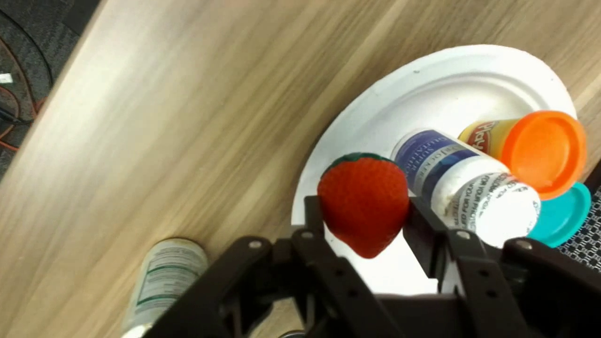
### I'm wondering whether the red strawberry at (x=364, y=199) is less wide than 0.099 m. True or false?
true

### Which is nearer to us in this shot, the orange-lidded tub at (x=544, y=152) or the red strawberry at (x=364, y=199)?
the red strawberry

### Kindly provide the distance between the red strawberry at (x=364, y=199) and the orange-lidded tub at (x=544, y=152). Report lengths in meters.
about 0.124 m

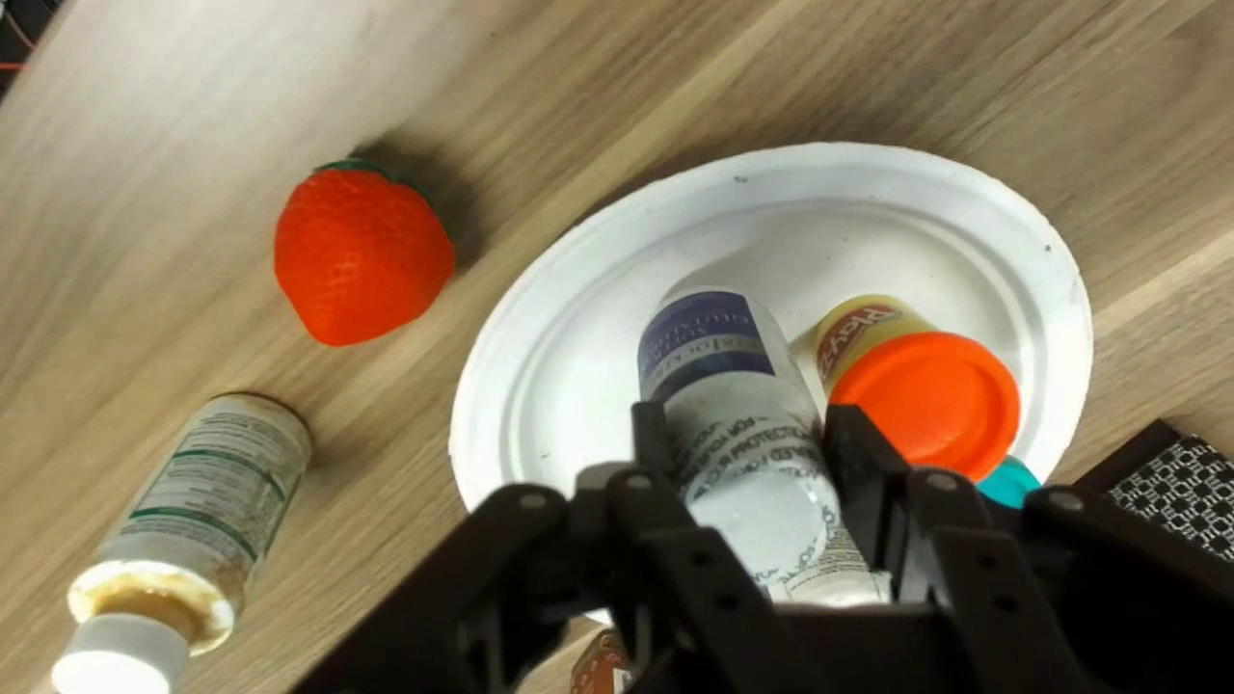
### I'm wondering whether the green-lined label at (x=206, y=491) is less wide than 0.02 m. True or false?
false

### Kindly provide the distance between the orange-lidded tub at (x=925, y=400) and the purple label at (x=708, y=336). Report lengths in meters.
about 0.059 m

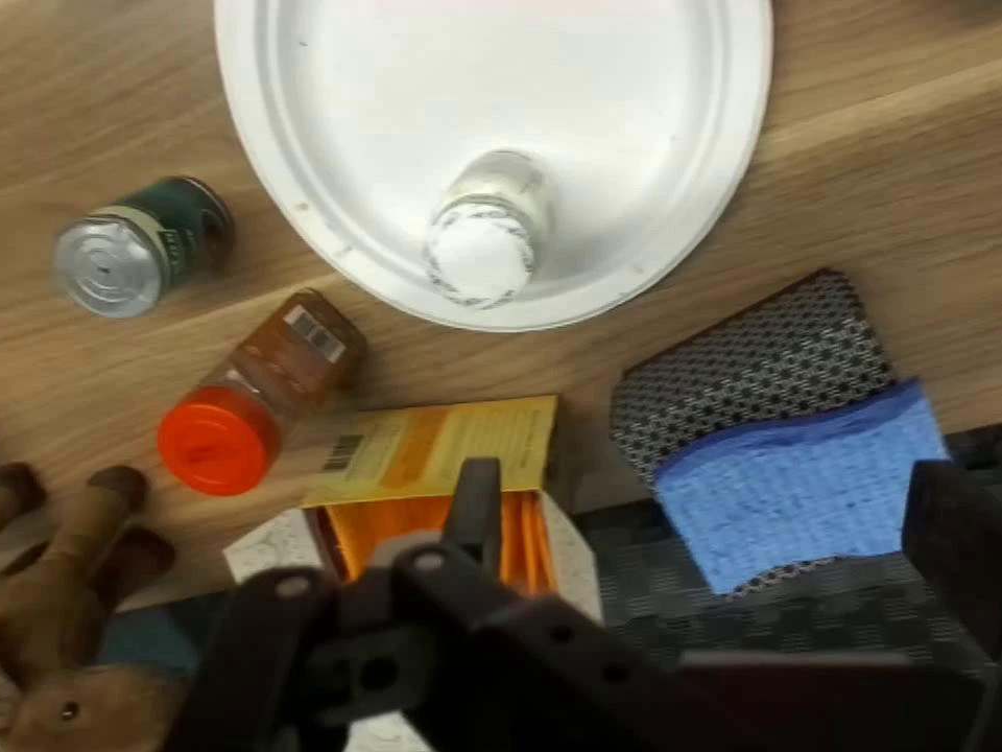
### I'm wondering whether the red-capped jar at (x=245, y=402) is less wide than 0.017 m. True or false?
false

### Kindly provide the distance between the plate at (x=292, y=125) and the red-capped jar at (x=245, y=402). Report lengths in meters.
about 0.120 m

